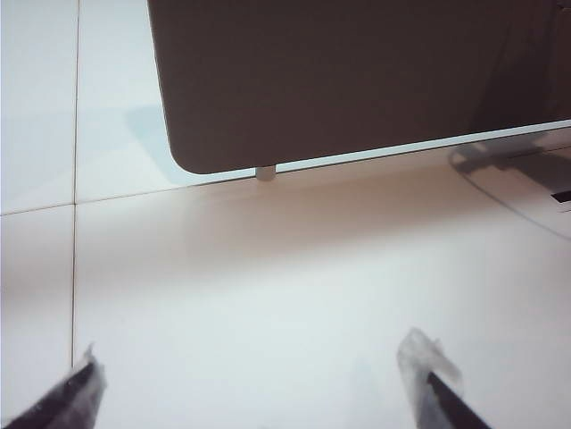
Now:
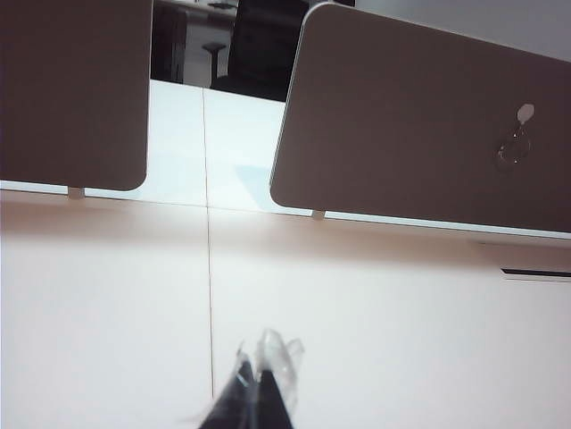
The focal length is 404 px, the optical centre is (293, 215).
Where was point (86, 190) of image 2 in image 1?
out of view
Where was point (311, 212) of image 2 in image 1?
[254, 170]
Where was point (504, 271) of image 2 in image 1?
[556, 198]
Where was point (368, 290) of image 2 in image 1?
[366, 304]
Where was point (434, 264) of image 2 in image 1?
[457, 214]
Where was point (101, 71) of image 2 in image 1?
out of view
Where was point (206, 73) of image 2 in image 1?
out of view
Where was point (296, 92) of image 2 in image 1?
out of view
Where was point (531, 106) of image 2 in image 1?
out of view
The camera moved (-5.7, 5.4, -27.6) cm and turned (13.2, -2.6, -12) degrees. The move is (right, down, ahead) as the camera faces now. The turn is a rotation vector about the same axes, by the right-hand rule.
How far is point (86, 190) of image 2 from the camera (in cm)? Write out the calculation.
Same point in image 1: out of view, so can't triangulate
Depth: about 65.5 cm
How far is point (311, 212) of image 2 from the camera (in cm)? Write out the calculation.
Same point in image 1: (254, 170)
Lens distortion: small
Corrected for the turn = (254, 170) rotated by (-13.2, 2.6, 12) degrees = (273, 258)
Disparity in y = 258 - 212 = 46 px
Pixels from centre = 258 - 215 = 43 px
Depth = (focal length * move down - pixels from centre * move ahead) / disparity = (404 * 5.4 - 43 * (-27.6)) / 46 = (2181.6 - (-1186.8)) / 46 = 3368.4 / 46 = 73.2 cm
